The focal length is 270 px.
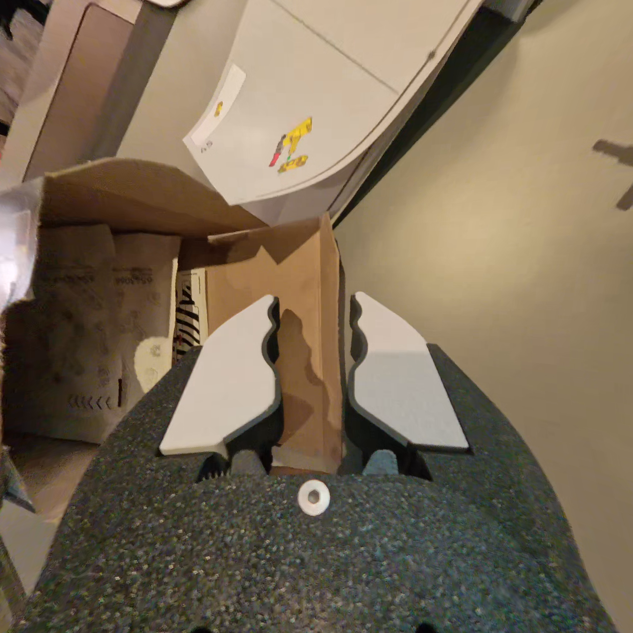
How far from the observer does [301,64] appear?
5.64 inches

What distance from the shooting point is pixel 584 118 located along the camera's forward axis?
11.6 cm

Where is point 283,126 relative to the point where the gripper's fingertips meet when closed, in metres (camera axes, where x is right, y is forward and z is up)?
(-0.018, 0.004, 0.097)

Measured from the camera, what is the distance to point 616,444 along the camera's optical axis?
0.111 m

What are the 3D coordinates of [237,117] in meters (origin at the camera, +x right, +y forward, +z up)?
(-0.049, 0.166, 0.125)

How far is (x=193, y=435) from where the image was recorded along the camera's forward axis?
6.5cm

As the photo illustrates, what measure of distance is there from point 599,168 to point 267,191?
0.486ft

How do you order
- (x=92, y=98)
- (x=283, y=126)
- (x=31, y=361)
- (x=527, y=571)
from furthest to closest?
(x=92, y=98), (x=31, y=361), (x=283, y=126), (x=527, y=571)

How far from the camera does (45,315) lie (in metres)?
0.175

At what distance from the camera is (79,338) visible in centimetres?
17.4

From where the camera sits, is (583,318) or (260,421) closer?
(260,421)

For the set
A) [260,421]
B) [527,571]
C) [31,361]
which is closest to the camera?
[527,571]

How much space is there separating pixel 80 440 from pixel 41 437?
0.030m

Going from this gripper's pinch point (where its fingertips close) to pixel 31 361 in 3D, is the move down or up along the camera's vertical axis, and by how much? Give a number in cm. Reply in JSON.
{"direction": "down", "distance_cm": 4.0}

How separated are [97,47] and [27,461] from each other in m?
0.347

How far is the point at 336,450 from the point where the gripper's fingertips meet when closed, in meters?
0.088

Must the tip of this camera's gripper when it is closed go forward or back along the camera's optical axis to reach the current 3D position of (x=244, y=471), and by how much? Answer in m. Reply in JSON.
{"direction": "back", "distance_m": 0.087}

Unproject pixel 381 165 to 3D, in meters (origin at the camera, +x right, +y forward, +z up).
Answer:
(0.037, 0.149, 0.085)

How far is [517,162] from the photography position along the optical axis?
0.125 meters

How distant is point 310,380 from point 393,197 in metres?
0.115

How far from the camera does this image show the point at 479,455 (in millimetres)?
60

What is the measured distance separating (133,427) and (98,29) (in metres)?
0.378

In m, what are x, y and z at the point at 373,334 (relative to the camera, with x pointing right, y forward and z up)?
(0.021, 0.098, -0.007)

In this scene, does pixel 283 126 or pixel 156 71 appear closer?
pixel 283 126

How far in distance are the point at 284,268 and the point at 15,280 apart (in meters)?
0.119

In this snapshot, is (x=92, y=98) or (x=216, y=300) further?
(x=92, y=98)

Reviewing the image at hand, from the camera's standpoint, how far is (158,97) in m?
0.216
